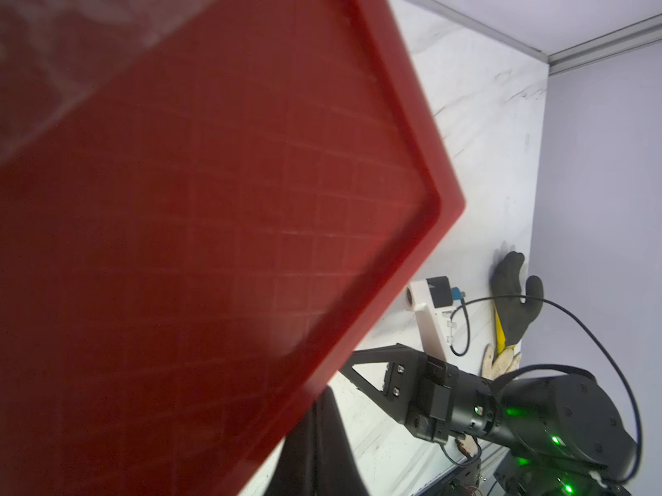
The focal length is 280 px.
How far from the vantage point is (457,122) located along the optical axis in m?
0.428

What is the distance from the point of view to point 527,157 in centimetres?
54.8

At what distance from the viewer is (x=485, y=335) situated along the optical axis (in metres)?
0.549

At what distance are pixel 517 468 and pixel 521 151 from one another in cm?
47.9

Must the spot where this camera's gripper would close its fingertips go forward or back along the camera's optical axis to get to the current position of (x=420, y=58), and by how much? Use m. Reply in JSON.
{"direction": "forward", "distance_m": 0.276}

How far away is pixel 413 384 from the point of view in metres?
0.295

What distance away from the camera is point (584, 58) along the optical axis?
536 mm

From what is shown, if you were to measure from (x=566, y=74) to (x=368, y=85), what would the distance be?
0.738 meters

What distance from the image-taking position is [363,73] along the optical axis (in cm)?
6.1

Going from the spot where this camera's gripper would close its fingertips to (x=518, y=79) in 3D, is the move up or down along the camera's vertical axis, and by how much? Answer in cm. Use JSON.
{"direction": "up", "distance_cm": 32.6}

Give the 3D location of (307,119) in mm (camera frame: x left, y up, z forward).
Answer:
(5, 25, 58)

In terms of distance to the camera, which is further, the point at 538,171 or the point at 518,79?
the point at 538,171

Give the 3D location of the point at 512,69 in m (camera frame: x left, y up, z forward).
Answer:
(-0.308, 0.286, 0.485)

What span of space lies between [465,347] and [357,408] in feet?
0.806

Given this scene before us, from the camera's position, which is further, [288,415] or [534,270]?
[534,270]

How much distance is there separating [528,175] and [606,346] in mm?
342

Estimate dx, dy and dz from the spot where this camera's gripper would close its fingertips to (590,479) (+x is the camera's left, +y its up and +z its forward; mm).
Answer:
(-227, -138, 156)

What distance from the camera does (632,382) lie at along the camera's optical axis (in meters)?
0.535

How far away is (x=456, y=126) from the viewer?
42.8 centimetres

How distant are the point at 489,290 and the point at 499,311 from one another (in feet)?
0.133

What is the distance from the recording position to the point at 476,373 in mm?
549

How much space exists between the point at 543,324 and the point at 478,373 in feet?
0.684

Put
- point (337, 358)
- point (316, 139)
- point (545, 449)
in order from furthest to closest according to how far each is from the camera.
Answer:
point (545, 449) → point (337, 358) → point (316, 139)

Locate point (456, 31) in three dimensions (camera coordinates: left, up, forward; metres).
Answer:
(-0.178, 0.289, 0.401)

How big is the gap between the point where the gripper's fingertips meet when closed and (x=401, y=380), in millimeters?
229

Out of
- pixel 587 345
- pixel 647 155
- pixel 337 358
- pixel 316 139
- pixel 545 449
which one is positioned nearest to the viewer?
pixel 316 139

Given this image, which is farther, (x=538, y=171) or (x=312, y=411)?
(x=538, y=171)
